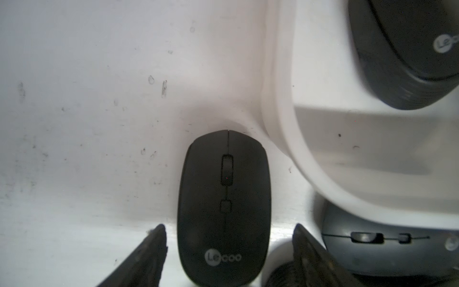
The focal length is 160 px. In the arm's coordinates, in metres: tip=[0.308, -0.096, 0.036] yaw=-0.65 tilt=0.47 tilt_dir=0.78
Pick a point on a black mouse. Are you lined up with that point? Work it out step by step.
Black mouse: at (223, 216)
Spot straight below the gripper: (228, 231)
Error right in the image ~ -0.002 m
Error up in the image ~ 0.010 m
Image right, in the arm's axes = (cos(yaw), sin(yaw)) = (cos(-0.65), sin(-0.65)) = (0.796, -0.605)
Image up, in the arm's axes = (-sin(yaw), cos(yaw)) = (0.605, 0.796)
Move = error right * image right + error up * image up = -0.002 * (0.796, -0.605) + 0.010 * (0.605, 0.796) = (0.004, 0.009) m
Goal = tip + move = (0.308, -0.096) + (0.004, 0.009) = (0.312, -0.087) m
Distance to move = sqrt(0.004**2 + 0.009**2) = 0.010 m
Lined up (within 0.02 m)? 0.010 < 0.02, so yes
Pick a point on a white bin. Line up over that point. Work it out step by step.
White bin: at (376, 156)
Spot straight below the gripper: (228, 231)
Error right in the image ~ 0.113 m
Error up in the image ~ 0.038 m
Image right, in the arm's axes = (cos(yaw), sin(yaw)) = (cos(-0.65), sin(-0.65)) = (0.796, -0.605)
Image up, in the arm's axes = (-sin(yaw), cos(yaw)) = (0.605, 0.796)
Move = error right * image right + error up * image up = 0.113 * (0.796, -0.605) + 0.038 * (0.605, 0.796) = (0.113, -0.038) m
Goal = tip + move = (0.308, -0.096) + (0.113, -0.038) = (0.421, -0.134) m
Distance to move = sqrt(0.113**2 + (-0.038)**2) = 0.119 m
Lined up before moving (within 0.02 m)? 0.119 >= 0.02, so no
